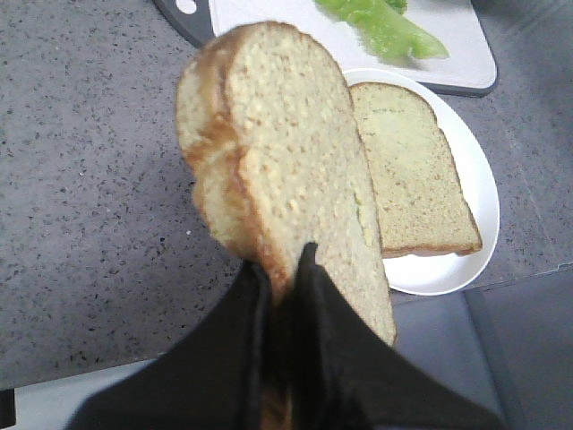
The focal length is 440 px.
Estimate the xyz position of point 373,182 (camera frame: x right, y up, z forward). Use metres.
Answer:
(0.058, 0.009, 0.294)

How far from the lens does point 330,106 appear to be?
152 millimetres

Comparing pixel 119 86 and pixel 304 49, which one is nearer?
pixel 304 49

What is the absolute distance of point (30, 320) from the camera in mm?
221

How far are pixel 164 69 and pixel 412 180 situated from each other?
0.191 meters

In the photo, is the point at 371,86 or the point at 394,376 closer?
the point at 394,376

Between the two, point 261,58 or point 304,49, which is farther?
point 304,49

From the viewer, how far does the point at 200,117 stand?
108 mm

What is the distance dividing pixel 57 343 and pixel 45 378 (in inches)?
0.65

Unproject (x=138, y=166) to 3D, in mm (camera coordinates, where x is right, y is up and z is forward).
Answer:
(-92, 18, 273)

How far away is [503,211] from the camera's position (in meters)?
0.393

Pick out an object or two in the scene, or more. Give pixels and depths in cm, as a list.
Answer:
- plate [474,179]: 37.6 cm
- bread [286,152]: 12.2 cm
- slice [412,171]: 31.9 cm

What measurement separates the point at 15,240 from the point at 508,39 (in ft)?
1.713

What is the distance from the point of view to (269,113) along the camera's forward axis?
119 mm

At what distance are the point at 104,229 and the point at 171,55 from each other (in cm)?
13.5

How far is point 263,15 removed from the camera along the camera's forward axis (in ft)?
1.169

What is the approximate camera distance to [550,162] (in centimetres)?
44.8

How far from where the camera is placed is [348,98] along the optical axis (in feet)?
0.556
